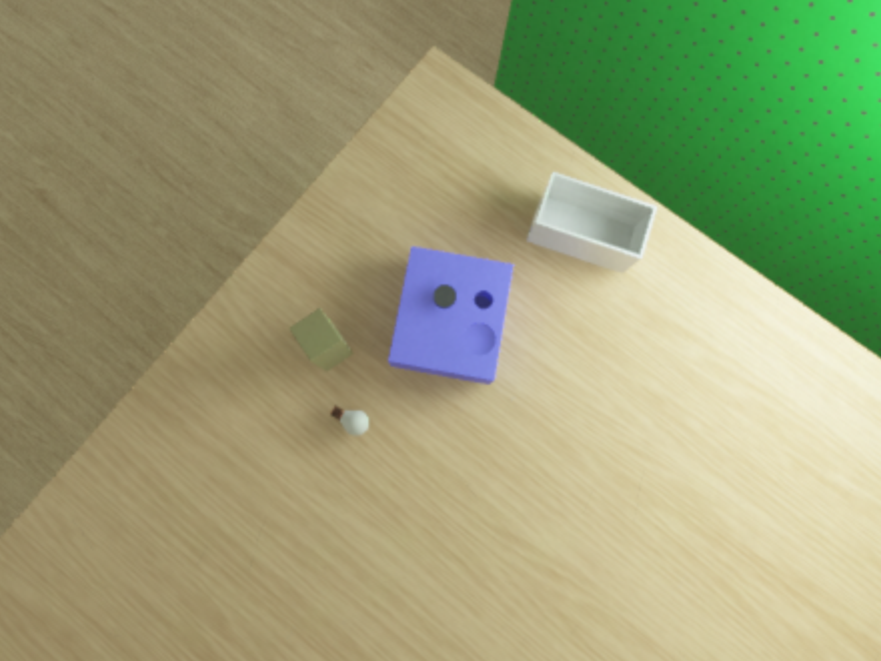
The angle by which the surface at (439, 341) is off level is 0°.
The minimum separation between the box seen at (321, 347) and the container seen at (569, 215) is 256 millimeters.
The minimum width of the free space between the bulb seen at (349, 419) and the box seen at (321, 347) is 42 millimeters.
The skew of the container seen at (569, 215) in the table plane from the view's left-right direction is 19°.
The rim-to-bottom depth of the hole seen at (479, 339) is 5 millimeters.
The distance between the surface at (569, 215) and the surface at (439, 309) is 218 millimeters.
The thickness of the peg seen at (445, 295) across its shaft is 27 millimeters.
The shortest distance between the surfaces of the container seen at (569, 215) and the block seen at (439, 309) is 52 millimeters.
